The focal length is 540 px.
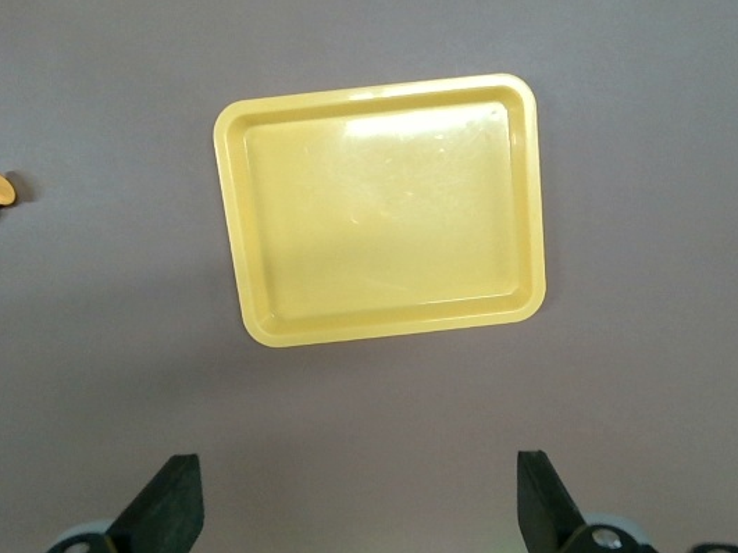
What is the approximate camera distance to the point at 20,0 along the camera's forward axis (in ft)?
1.836

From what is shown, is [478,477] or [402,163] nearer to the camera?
[402,163]

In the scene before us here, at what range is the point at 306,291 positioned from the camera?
2.015 ft

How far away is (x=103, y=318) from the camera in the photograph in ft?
2.059

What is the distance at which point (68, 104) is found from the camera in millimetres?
580

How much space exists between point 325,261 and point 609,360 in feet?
1.143

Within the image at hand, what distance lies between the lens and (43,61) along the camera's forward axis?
1.875 feet

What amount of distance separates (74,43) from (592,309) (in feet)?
2.068

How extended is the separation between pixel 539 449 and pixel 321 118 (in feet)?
1.512

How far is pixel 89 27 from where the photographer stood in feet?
1.846

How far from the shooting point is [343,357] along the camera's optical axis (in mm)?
627

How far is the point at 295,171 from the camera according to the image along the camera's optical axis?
58.6 cm

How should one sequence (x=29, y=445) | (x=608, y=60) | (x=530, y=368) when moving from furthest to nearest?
1. (x=29, y=445)
2. (x=530, y=368)
3. (x=608, y=60)

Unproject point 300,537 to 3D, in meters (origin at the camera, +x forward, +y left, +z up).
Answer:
(0.676, 0.084, -0.324)

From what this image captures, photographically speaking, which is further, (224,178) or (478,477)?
(478,477)

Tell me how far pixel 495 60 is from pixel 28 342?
0.612 meters

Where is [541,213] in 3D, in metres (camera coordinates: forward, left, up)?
(0.566, -0.184, 0.068)

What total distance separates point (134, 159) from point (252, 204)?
13.6cm

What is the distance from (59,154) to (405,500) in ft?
1.839

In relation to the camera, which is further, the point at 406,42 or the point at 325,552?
the point at 325,552

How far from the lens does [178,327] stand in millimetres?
626

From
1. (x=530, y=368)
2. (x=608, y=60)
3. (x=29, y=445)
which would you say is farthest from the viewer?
(x=29, y=445)

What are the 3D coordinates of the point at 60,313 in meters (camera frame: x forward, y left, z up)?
(0.628, 0.352, -0.042)
